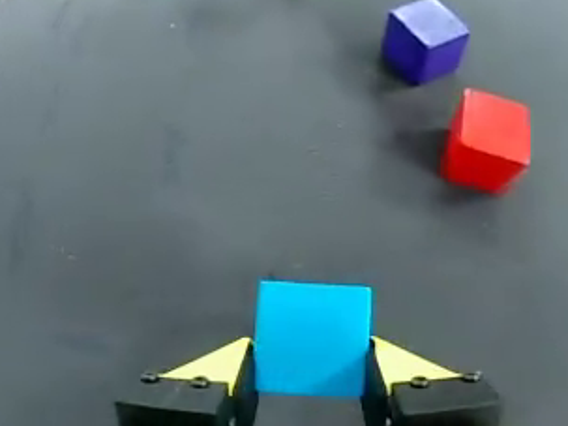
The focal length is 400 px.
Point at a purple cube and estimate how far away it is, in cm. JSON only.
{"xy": [426, 36], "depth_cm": 16.9}
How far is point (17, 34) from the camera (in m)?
0.23
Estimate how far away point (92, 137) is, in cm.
18.5
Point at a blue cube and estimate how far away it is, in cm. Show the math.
Location: (313, 325)
Edges: (253, 336), (369, 342)
Apparent size = √((369 - 253)² + (342 - 336)²) = 116 px
True size ≈ 3.1 cm
Depth = focal length × true size / apparent size = 400 × 3.1 / 116 = 10.7 cm
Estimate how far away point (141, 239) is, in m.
0.16
